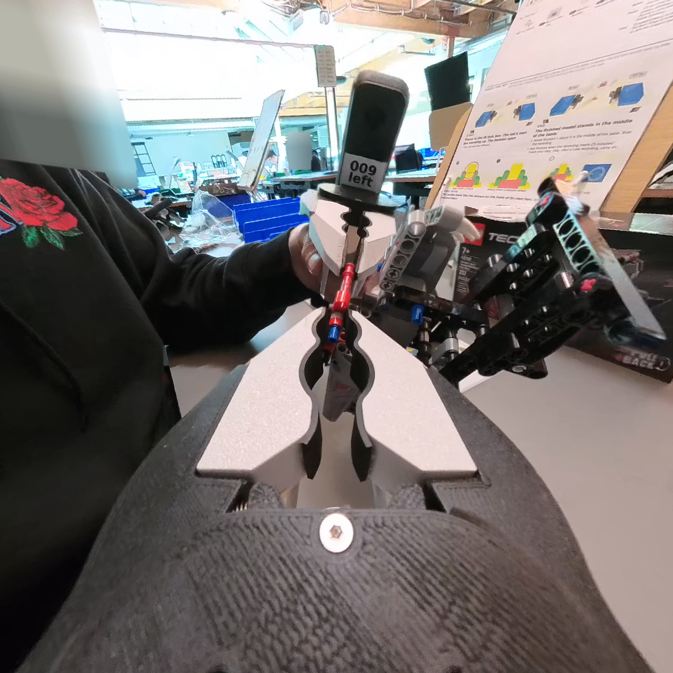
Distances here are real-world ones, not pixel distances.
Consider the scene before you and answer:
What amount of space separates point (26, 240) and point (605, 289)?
36.3 centimetres

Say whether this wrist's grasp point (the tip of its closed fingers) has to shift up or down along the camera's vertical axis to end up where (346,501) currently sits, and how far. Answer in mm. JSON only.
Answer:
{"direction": "down", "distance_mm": 143}

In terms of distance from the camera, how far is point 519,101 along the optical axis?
0.478 meters

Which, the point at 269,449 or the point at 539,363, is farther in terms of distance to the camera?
the point at 539,363

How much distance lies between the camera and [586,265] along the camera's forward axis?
9.0 cm

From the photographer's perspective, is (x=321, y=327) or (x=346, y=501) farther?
(x=346, y=501)

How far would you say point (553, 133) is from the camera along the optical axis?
17.11 inches

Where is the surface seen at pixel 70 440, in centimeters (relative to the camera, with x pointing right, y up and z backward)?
(-20.6, -8.0, -21.9)

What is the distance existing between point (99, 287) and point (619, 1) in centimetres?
76.0

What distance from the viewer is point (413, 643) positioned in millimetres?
39

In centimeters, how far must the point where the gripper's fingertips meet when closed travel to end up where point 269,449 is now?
9.6

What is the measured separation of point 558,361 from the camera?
33.5 cm

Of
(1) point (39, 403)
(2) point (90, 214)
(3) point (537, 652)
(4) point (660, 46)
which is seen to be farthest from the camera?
(4) point (660, 46)

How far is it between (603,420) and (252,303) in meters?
0.381

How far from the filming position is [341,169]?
26.3cm

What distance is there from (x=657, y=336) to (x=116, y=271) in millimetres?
385

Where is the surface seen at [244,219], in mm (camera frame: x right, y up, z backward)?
(-324, 412, -997)

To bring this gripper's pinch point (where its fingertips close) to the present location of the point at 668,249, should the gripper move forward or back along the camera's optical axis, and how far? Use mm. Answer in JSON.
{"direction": "forward", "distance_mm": 104}

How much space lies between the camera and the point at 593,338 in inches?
12.97

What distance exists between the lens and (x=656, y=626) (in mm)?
150

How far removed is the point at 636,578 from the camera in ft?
0.548

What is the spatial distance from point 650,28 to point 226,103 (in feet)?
20.682

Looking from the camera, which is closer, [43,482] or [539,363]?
[539,363]

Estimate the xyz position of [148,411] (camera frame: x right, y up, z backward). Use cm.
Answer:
(-18.7, -7.5, -28.2)

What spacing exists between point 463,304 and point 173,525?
138mm

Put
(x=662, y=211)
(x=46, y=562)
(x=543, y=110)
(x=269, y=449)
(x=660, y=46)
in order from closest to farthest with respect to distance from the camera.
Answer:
1. (x=269, y=449)
2. (x=46, y=562)
3. (x=660, y=46)
4. (x=543, y=110)
5. (x=662, y=211)

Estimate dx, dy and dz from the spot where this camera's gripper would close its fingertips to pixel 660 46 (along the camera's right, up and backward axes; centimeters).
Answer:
(40.4, 34.7, -19.9)
